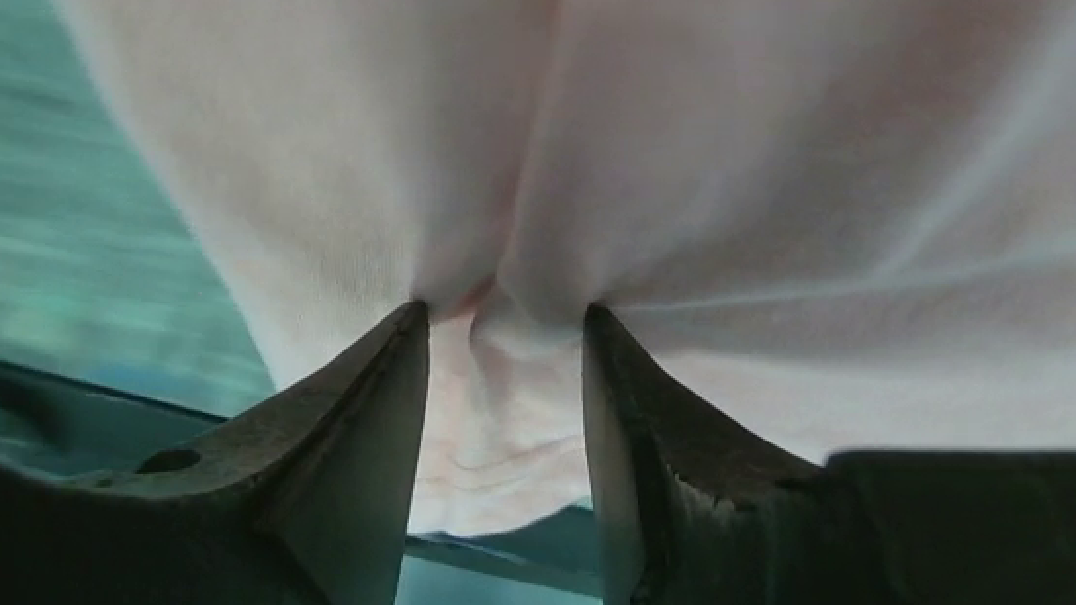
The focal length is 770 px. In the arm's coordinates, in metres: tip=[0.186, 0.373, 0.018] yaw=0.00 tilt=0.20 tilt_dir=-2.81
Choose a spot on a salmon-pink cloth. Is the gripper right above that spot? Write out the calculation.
Salmon-pink cloth: at (746, 53)
Spot straight below the gripper: (502, 320)
Offset right in the picture ~ 0.032 m
Offset up in the picture ~ 0.067 m
Picture right, in the arm's axes = (cos(yaw), sin(yaw)) = (cos(0.00), sin(0.00)) = (1.000, 0.000)
Picture up, in the arm's axes = (-sin(yaw), cos(yaw)) = (0.000, 1.000)
Move = offset right * picture right + offset up * picture up = 0.032 * (1.000, 0.000) + 0.067 * (0.000, 1.000) = (0.032, 0.067) m
Target = tip + move = (0.186, 0.373) + (0.032, 0.067) = (0.218, 0.440) m
Distance to move = sqrt(0.032**2 + 0.067**2) = 0.074 m
Lined up (within 0.02 m)? 0.074 >= 0.02, so no
